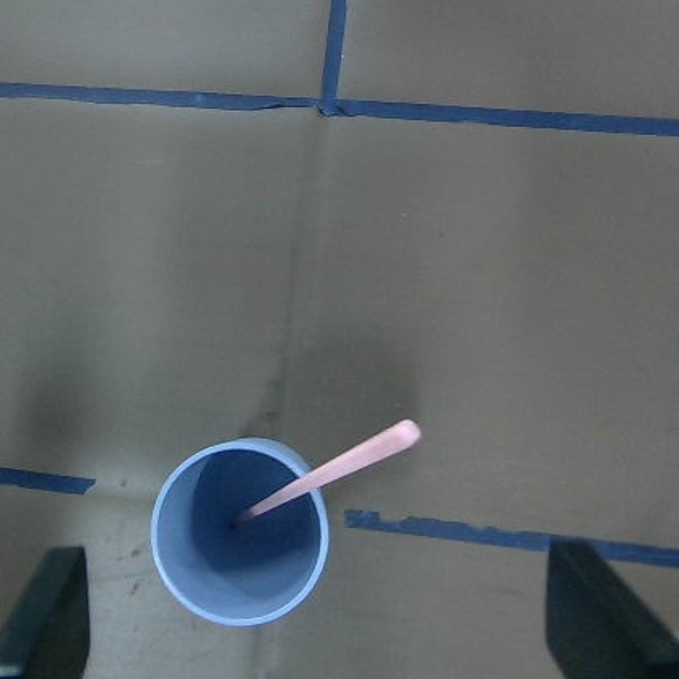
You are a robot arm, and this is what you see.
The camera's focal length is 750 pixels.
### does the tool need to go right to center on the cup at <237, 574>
No.

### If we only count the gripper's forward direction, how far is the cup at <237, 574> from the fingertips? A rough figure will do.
0.22 m.

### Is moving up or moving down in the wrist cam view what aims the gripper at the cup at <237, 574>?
Down.

